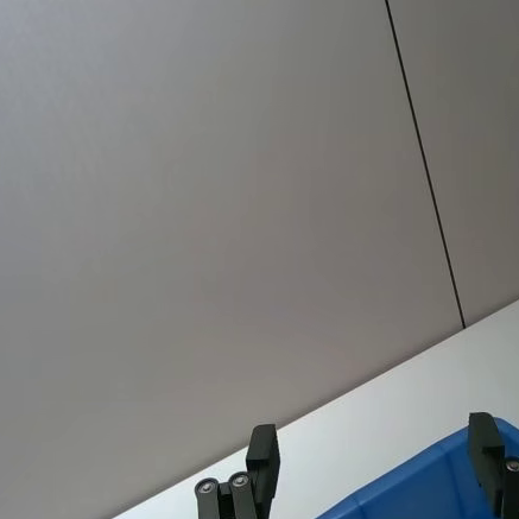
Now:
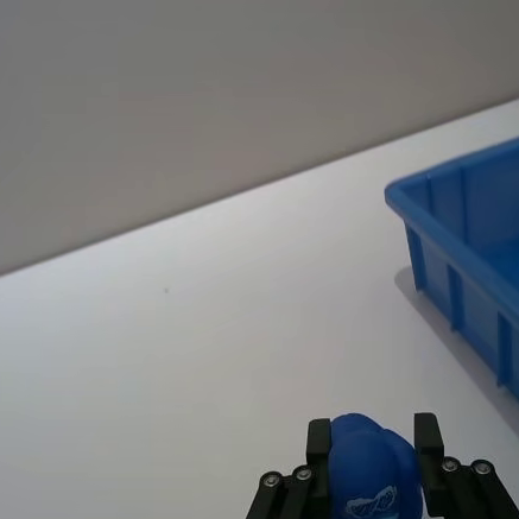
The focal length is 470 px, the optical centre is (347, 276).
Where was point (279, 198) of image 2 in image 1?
hidden
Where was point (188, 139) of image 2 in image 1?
[127, 446]
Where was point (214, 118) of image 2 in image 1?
[152, 422]
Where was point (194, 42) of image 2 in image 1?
[131, 365]
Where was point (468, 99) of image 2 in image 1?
[388, 353]
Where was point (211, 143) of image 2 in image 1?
[151, 444]
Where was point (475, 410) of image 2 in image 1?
out of view
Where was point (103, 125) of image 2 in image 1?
[44, 452]
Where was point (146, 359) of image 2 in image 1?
out of view
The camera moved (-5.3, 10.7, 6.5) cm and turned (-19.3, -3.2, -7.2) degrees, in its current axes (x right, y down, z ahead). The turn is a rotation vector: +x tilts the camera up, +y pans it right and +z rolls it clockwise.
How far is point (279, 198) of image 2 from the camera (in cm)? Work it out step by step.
Match in image 1: hidden, so can't triangulate
Estimated depth ≈ 43.0 cm
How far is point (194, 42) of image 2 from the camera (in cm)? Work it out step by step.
Match in image 1: (131, 365)
Lens distortion: small
Corrected for the turn = (131, 365) rotated by (19.3, 3.2, 7.2) degrees = (162, 180)
Shift in y = 180 - 42 = 138 px
Pixels from centre = 180 - 276 = -96 px
Depth = (focal length · move down - pixels from centre · move ahead) / shift = (470 · 10.7 - (-96) · 6.5) / 138 = (5029 - (-624)) / 138 = 5653 / 138 = 41.0 cm
